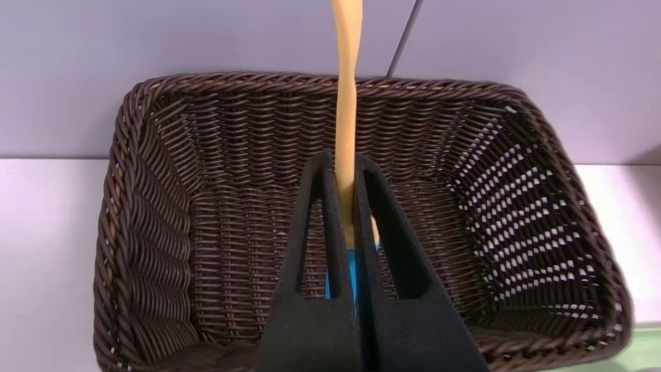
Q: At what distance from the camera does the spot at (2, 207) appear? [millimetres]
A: 313 mm.
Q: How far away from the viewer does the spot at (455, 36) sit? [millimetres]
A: 285 mm.
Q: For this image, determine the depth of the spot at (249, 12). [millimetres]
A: 248 mm.
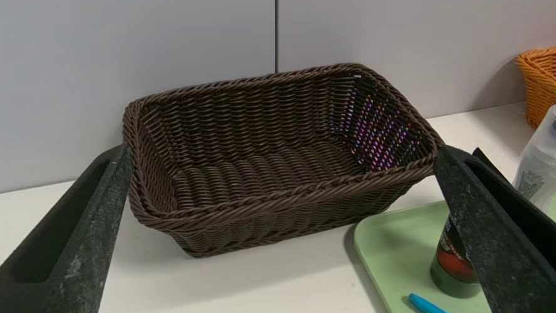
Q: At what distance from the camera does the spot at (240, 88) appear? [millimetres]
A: 469 mm.
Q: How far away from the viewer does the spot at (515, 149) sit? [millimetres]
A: 552 mm.
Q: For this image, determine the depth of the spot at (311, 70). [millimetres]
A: 494 mm.
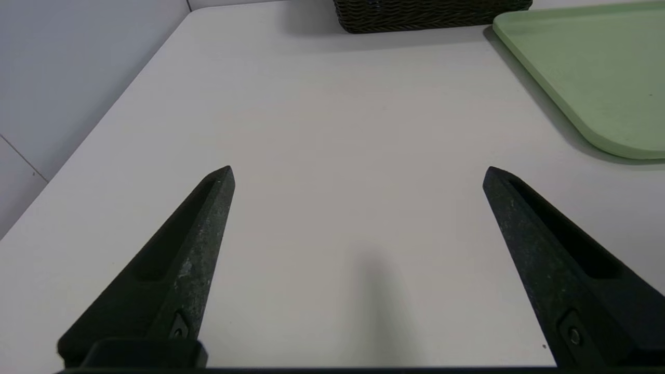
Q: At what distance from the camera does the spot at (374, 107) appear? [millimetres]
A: 311 mm.
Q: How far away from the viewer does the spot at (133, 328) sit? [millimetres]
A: 62 mm.
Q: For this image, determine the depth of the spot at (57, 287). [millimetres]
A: 207 mm.
